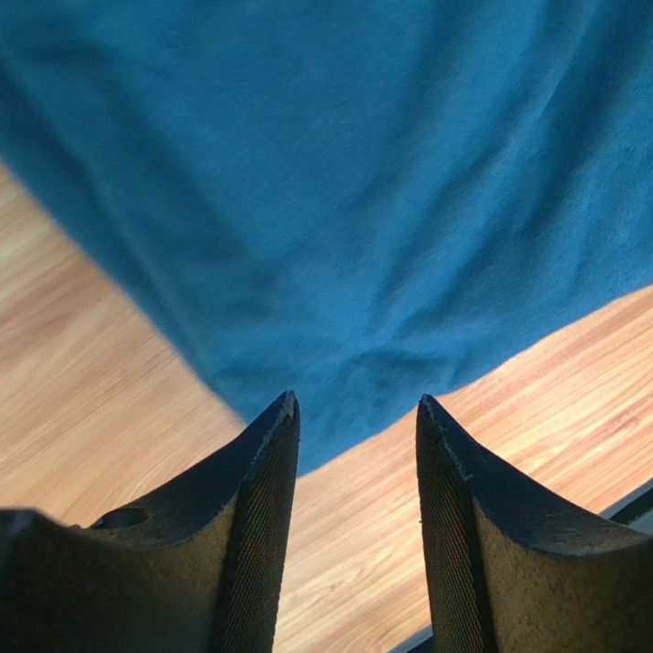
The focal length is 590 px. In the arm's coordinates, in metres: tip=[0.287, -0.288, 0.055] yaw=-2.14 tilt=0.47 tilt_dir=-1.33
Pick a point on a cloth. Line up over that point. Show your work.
Cloth: pixel (369, 182)
Spot straight below the gripper: (315, 330)
Gap right in the image ≈ 0.016 m
Gap up in the image ≈ 0.045 m
Image right, in the arm's axes = (cos(yaw), sin(yaw)) = (cos(-2.14), sin(-2.14)) = (-0.539, -0.842)
Image up, in the arm's axes = (-sin(yaw), cos(yaw)) = (0.842, -0.539)
Move = gap right × image right + gap up × image up = 0.016 × (-0.539, -0.842) + 0.045 × (0.842, -0.539) = (0.029, -0.038) m
Target = tip + move = (0.287, -0.288) + (0.029, -0.038) = (0.316, -0.326) m
Distance to move = √(0.029² + (-0.038)²) = 0.048 m
Lined up before the move (within 0.02 m)? 0.048 ≥ 0.02, so no
